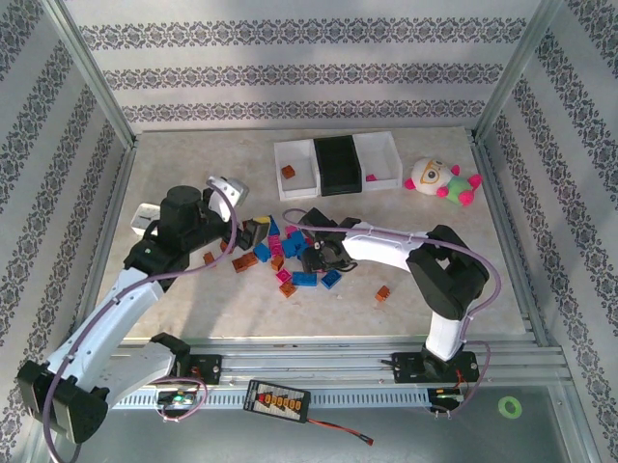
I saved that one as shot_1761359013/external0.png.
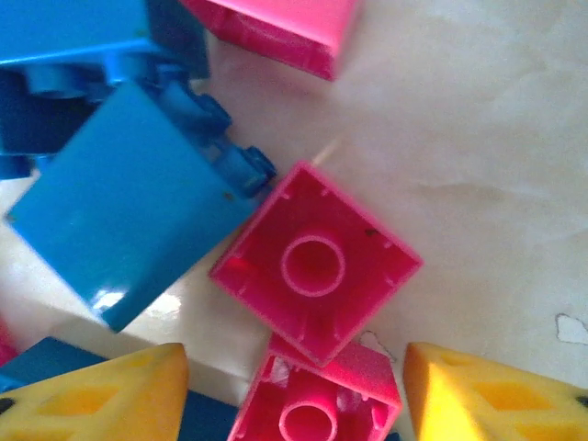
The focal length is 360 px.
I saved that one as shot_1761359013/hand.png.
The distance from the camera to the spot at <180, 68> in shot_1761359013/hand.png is 76 mm.
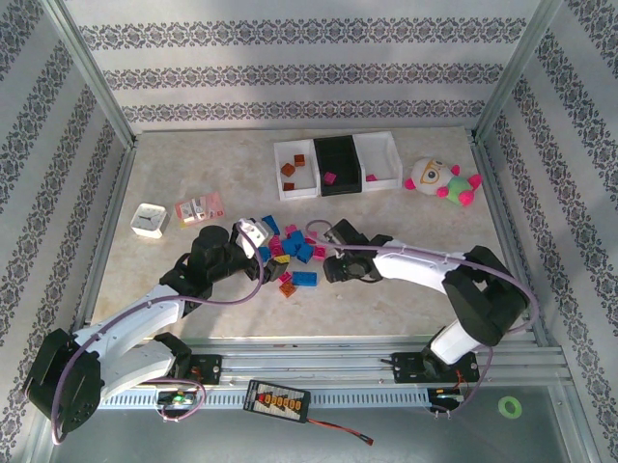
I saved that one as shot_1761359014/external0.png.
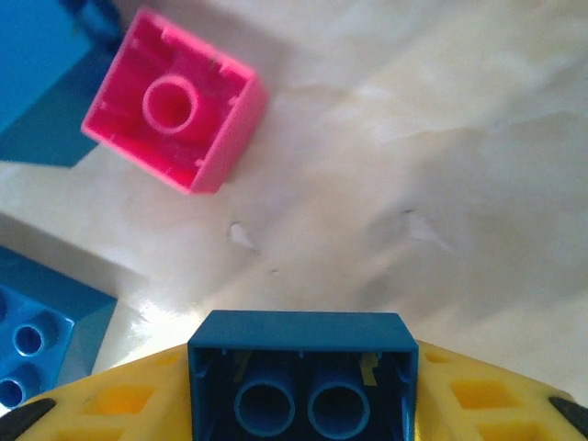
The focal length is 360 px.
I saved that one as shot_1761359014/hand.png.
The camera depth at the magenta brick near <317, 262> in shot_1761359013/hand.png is 82 mm.
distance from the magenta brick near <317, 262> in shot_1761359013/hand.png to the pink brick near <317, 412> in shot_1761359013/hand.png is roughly 38 mm
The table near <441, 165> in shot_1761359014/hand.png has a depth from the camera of 100 mm.
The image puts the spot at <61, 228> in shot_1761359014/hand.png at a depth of 113 mm.
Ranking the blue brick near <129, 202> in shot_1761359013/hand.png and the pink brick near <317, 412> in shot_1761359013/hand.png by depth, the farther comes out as the pink brick.
